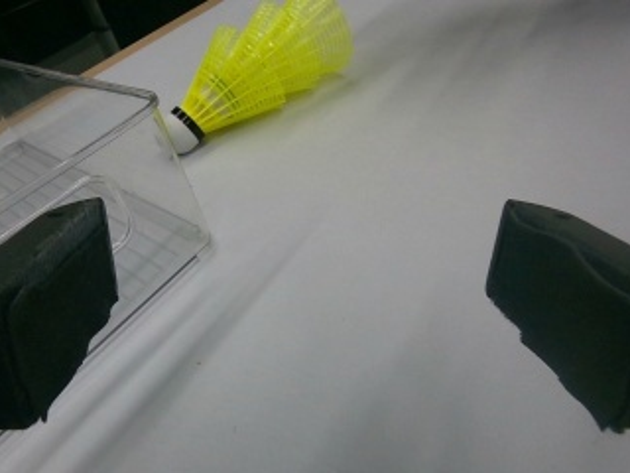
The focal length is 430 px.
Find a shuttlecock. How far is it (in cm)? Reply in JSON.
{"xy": [266, 64], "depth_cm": 27.4}
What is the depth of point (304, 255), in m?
0.197
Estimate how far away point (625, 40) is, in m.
0.273
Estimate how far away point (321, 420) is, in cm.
14.1
